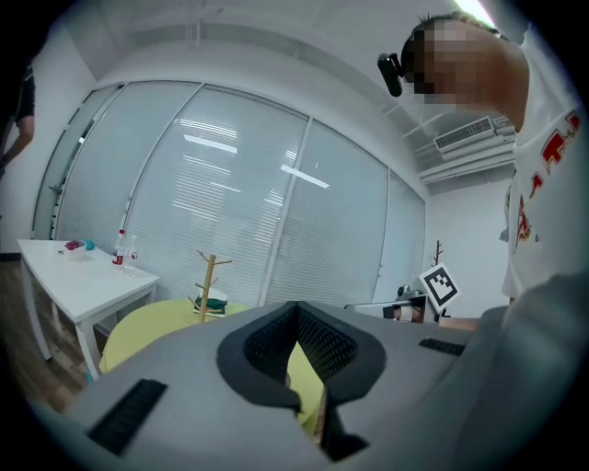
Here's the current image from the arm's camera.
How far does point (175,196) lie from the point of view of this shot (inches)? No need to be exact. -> about 29 inches
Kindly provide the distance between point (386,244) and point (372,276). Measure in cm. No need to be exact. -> about 39 centimeters
